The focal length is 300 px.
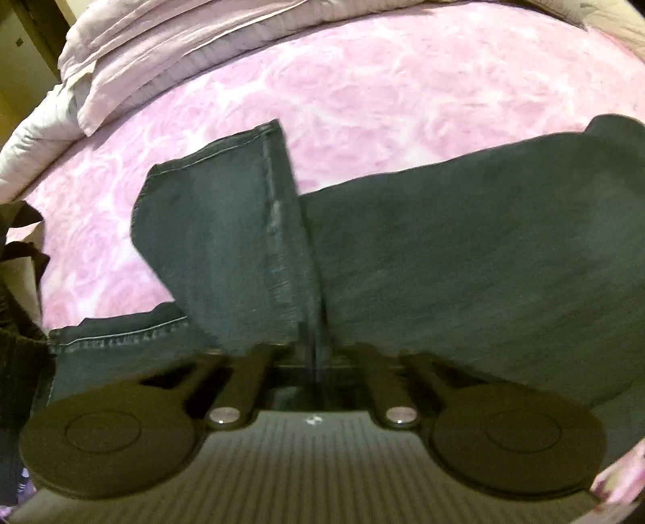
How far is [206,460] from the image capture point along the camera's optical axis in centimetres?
4.8

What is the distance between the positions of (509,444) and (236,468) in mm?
58

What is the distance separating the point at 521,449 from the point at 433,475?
0.022m

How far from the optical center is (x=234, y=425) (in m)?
0.060

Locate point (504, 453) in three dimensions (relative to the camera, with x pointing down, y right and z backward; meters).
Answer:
(0.039, 0.039, -0.046)

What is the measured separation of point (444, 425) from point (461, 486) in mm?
17

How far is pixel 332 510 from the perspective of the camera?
40 millimetres

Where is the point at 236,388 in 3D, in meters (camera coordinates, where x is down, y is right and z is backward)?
(0.032, -0.023, -0.074)

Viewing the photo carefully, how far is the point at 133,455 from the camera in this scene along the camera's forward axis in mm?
44

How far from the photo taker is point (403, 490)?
0.043 metres

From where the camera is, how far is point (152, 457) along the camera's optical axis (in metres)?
0.045

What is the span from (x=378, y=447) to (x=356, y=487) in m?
0.012

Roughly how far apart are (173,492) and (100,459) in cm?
1.8

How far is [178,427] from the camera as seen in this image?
0.055 meters

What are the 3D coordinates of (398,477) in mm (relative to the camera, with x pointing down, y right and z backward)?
(40, 15, -46)

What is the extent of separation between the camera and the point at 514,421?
54 millimetres

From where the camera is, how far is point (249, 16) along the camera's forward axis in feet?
1.197
